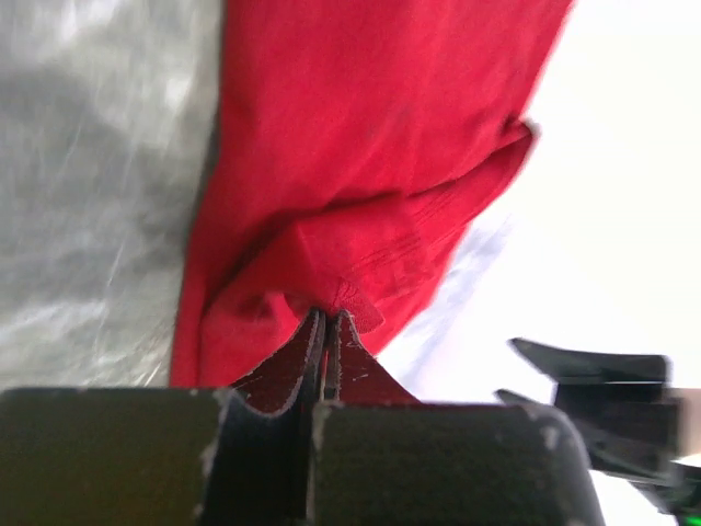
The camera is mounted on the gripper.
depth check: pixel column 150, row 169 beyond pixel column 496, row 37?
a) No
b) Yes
a) No
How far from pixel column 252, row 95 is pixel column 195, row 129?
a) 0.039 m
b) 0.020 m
b) 0.020 m
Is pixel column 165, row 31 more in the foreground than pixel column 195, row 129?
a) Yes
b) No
a) Yes
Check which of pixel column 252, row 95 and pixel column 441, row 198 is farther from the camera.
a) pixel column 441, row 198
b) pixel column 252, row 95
a) pixel column 441, row 198
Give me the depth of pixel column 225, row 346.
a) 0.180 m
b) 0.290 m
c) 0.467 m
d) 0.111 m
a) 0.180 m
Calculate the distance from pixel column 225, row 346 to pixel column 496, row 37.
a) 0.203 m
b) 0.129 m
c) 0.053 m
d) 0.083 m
a) 0.203 m
